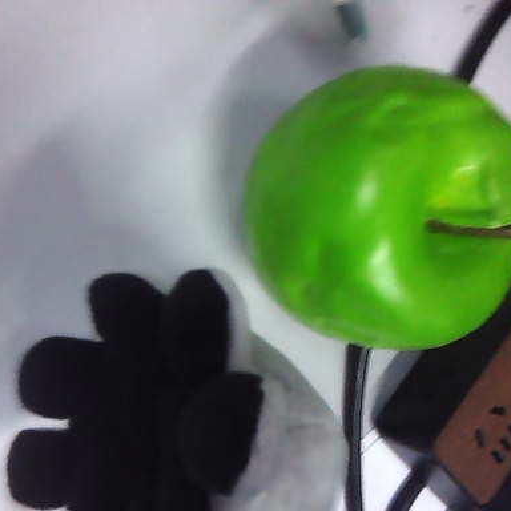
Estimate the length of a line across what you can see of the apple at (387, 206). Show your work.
True size: about 7.2 cm
Opposite edges: (372, 345), (402, 68)
Size in pixels = sqrt((402 - 372)^2 + (345 - 68)^2) = 279 px
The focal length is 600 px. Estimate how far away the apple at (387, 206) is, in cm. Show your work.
Distance = focal length * true size / size in pixels = 600 * 7.2 / 279 = 15.5 cm
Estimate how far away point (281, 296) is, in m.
0.173
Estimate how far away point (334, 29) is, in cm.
20.2
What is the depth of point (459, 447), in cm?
23.2
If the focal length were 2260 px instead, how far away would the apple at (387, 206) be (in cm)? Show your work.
Distance = focal length * true size / size in pixels = 2260 * 7.2 / 279 = 58.3 cm
